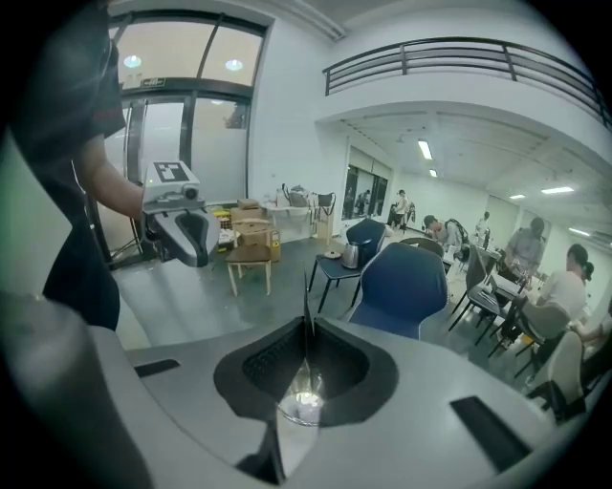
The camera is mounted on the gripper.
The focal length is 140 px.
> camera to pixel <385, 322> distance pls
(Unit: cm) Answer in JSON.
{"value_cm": 72.6}
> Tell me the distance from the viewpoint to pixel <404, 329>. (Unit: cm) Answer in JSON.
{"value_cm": 66.4}
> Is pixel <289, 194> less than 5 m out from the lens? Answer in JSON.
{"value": true}
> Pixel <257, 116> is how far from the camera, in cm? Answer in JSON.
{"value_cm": 186.7}
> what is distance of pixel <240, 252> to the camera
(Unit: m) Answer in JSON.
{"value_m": 1.424}
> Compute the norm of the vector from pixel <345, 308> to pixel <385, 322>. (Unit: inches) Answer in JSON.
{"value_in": 30.0}
